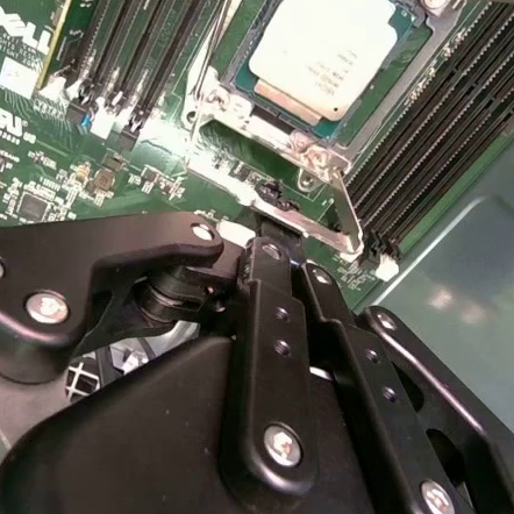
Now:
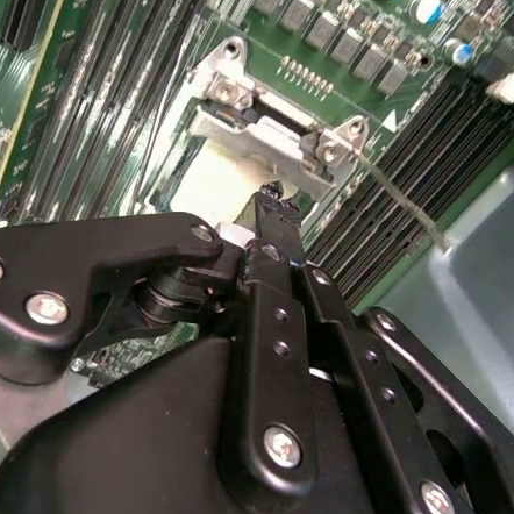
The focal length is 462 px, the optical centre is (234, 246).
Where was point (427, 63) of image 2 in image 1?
out of view
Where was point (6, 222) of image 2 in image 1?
[63, 83]
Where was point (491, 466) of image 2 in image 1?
on the gripper
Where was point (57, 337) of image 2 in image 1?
on the gripper
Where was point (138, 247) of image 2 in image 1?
on the gripper
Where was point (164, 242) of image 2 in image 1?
on the gripper
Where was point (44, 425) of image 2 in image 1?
on the gripper
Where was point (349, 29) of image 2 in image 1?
out of view
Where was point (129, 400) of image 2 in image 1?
on the gripper
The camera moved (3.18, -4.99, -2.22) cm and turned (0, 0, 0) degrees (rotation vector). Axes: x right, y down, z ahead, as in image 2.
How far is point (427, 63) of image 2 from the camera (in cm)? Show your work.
Same point in image 1: out of view, so can't triangulate
Depth ≈ 16.5 cm
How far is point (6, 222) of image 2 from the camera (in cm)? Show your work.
Same point in image 1: (63, 83)
Lens distortion: small
With the camera's turn undone = (63, 83) rotated by (0, 0, 0) degrees = (63, 83)
Disparity in y = 83 - 222 = -139 px
Pixels from centre = 83 - 246 = -163 px
Depth = (focal length · move down - pixels from centre · move ahead) / disparity = (462 · (-4.99) - (-163) · (-2.22)) / (-139) = (-2305.38 - 361.86) / (-139) = -2667.24 / (-139) = 19.2 cm
